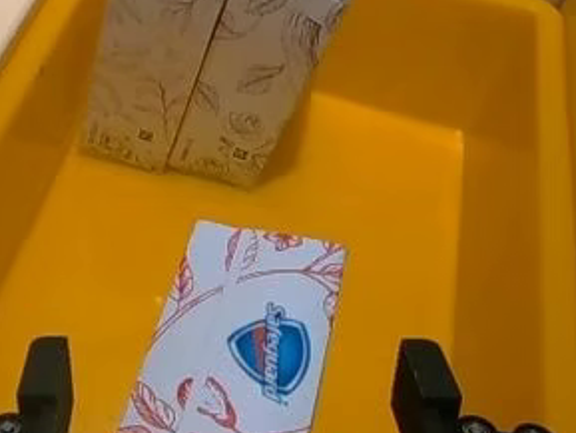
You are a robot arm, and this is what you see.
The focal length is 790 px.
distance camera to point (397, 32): 32.1 cm
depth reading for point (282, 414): 14.8 cm
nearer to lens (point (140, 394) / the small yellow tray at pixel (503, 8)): point (140, 394)
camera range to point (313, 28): 24.4 cm
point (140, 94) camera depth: 27.0 cm
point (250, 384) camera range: 15.0 cm
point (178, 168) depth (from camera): 30.3 cm
